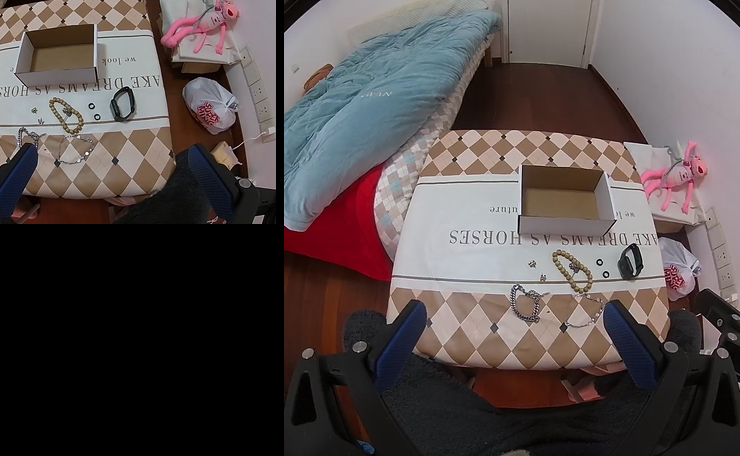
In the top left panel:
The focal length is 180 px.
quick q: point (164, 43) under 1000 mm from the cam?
yep
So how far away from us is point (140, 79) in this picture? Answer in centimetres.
42.0 cm
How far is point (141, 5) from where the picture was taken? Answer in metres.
0.497 m
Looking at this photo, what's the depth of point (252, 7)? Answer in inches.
22.7 in
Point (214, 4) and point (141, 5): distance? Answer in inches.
20.8 in
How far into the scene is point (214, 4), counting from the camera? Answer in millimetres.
767 mm
